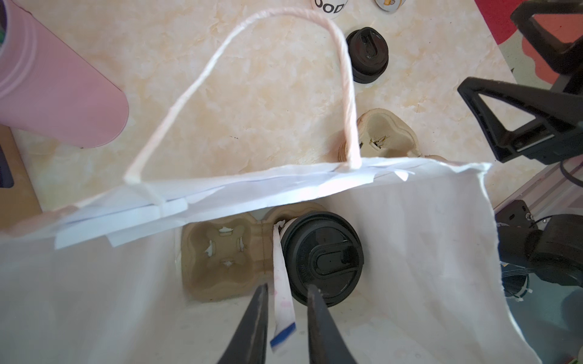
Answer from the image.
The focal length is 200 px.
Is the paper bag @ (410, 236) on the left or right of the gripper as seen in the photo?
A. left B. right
B
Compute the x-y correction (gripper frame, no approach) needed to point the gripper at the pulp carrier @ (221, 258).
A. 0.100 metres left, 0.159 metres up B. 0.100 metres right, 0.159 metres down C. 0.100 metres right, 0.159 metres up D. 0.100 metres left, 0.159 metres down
D
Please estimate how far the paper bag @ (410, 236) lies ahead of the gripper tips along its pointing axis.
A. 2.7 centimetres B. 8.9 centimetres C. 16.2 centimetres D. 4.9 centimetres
D
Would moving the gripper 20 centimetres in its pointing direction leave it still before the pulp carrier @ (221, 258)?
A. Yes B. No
B
